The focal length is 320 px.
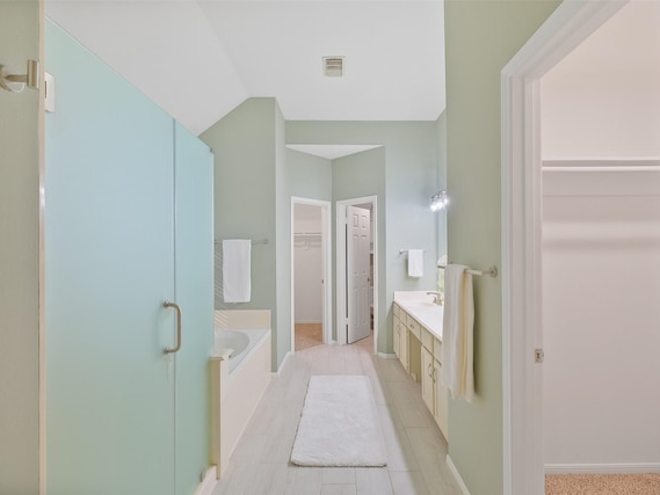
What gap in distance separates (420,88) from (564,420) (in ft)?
10.2

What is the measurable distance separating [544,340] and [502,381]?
728 millimetres

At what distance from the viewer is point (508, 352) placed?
3.90 feet

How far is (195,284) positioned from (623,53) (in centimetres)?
251

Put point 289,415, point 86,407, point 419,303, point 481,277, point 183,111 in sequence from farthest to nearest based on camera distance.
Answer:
point 419,303, point 183,111, point 289,415, point 481,277, point 86,407

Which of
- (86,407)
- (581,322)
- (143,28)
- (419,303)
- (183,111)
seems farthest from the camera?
(419,303)

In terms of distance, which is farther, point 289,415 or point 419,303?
point 419,303

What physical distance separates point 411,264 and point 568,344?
86.3 inches

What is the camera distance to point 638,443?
1.72m

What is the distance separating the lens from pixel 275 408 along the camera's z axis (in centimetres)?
269

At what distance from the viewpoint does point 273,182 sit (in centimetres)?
355

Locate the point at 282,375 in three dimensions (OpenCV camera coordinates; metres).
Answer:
(-0.50, 1.35, 3.43)

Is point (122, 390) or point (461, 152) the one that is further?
point (461, 152)

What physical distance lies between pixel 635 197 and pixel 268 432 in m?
2.69

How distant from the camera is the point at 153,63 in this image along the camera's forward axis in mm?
2390

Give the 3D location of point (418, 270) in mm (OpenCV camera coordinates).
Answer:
(1078, 283, 3887)

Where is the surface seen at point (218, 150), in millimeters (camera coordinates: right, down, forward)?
(-1220, -1073, 3590)

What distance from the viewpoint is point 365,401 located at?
2.71m

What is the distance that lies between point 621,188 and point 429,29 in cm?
179

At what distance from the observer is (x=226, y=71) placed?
9.93 ft

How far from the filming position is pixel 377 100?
361 cm

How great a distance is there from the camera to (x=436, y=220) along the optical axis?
13.1 ft

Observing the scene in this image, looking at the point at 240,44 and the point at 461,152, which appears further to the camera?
the point at 240,44
